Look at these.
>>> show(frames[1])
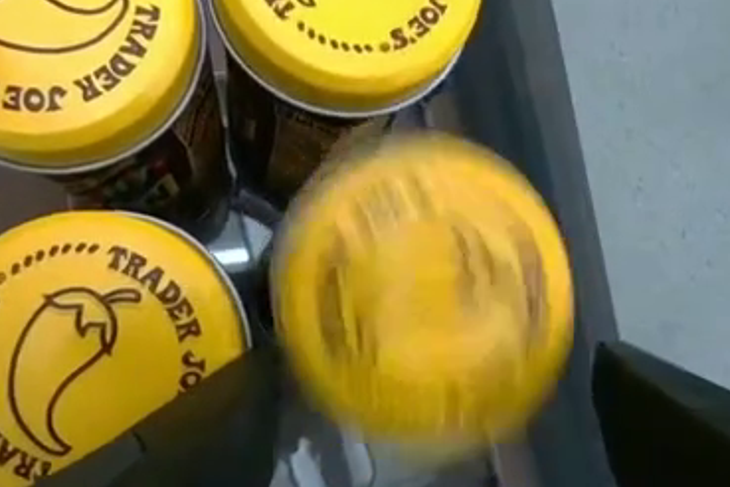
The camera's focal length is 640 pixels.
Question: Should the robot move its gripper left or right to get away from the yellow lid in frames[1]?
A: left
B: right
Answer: B: right

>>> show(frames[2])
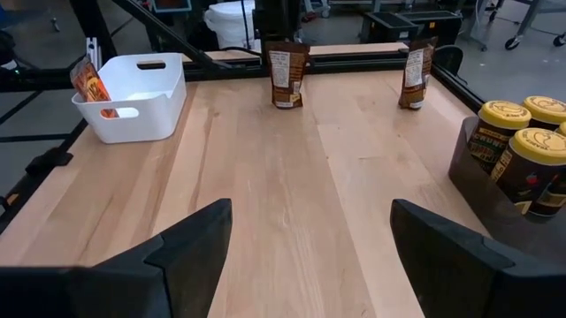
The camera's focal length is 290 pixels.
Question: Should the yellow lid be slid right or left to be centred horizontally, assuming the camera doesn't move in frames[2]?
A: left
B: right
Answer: A: left

